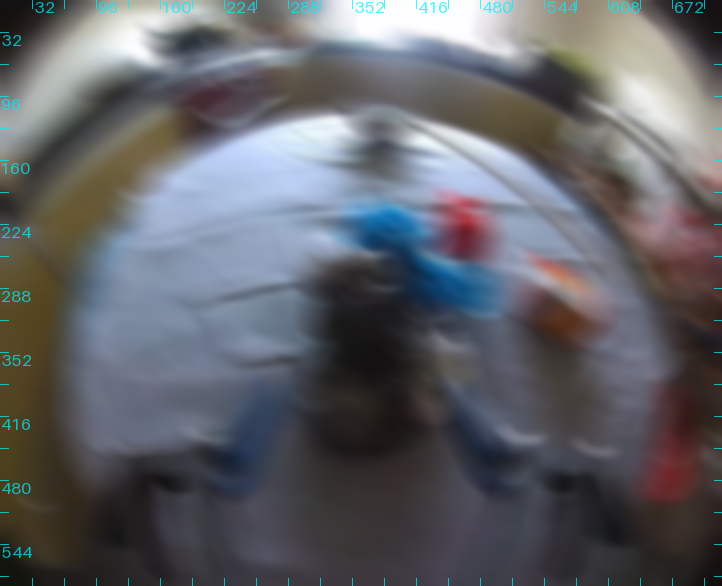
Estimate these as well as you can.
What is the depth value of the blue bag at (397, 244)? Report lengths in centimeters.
20 centimetres

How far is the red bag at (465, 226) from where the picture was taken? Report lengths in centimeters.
24 centimetres

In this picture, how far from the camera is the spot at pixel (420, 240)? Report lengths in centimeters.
21 centimetres

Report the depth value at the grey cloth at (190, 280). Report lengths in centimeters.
24 centimetres

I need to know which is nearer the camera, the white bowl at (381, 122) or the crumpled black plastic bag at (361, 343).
the crumpled black plastic bag

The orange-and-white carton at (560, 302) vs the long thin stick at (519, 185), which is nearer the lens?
the orange-and-white carton

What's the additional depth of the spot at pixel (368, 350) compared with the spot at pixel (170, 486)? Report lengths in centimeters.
9 centimetres

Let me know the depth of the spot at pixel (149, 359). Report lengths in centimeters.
19 centimetres

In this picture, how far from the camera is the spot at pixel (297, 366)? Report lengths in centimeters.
20 centimetres

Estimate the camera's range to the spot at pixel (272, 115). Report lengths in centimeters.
88 centimetres

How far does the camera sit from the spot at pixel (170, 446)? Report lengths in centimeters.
15 centimetres

